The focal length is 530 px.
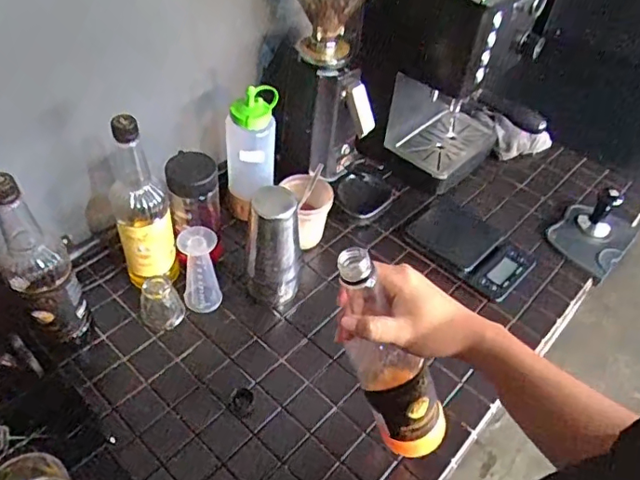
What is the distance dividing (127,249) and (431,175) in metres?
0.576

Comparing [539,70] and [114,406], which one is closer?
[114,406]

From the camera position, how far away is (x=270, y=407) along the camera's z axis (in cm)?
68.9

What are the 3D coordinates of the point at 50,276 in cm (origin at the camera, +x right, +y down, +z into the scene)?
(-32.5, 4.4, 63.8)

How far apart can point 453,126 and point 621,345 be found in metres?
1.365

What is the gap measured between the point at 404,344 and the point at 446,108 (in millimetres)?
766

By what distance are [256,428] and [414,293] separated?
0.326 meters

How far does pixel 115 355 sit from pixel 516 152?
2.880 feet

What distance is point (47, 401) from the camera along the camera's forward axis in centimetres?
60.8

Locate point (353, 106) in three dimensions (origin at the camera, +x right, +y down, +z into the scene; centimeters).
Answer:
(5.4, -21.7, 86.0)

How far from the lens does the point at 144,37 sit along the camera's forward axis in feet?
2.942

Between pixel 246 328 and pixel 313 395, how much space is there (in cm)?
14.5

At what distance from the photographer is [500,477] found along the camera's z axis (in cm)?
149.3

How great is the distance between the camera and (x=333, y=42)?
82.1cm

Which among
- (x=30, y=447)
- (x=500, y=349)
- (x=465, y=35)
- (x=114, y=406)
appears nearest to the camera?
(x=500, y=349)

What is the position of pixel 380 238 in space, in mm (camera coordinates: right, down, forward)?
(107, -2, 929)

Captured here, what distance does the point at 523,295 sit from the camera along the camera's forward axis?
861 mm

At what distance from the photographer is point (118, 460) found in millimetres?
623

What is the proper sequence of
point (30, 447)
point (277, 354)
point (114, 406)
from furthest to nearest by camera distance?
point (277, 354) → point (114, 406) → point (30, 447)

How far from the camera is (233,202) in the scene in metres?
0.915

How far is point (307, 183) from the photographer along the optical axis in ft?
2.871

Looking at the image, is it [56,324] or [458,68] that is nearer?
[56,324]

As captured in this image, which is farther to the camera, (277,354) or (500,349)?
(277,354)
